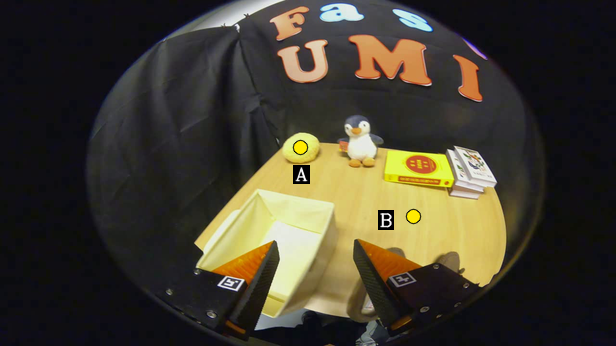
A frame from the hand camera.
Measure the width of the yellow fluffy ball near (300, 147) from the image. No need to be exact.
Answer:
17 cm
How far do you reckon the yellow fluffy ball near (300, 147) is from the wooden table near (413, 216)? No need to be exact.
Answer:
51 cm
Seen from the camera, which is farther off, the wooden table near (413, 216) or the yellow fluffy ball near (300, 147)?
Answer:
The yellow fluffy ball
